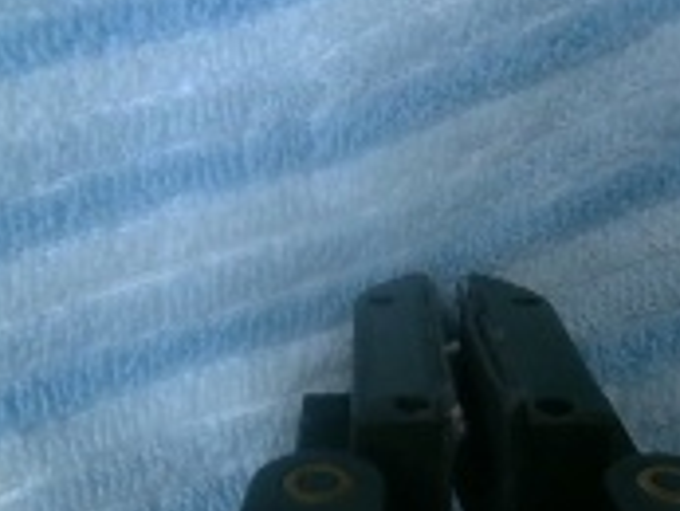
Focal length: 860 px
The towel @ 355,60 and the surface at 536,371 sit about 59 mm from each other.
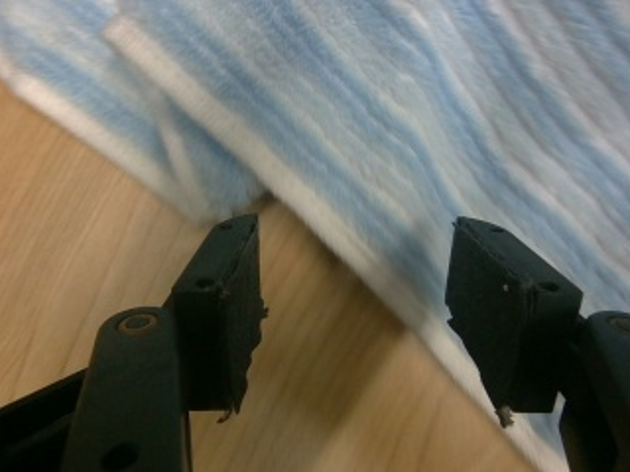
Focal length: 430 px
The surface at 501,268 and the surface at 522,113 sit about 70 mm from each other.
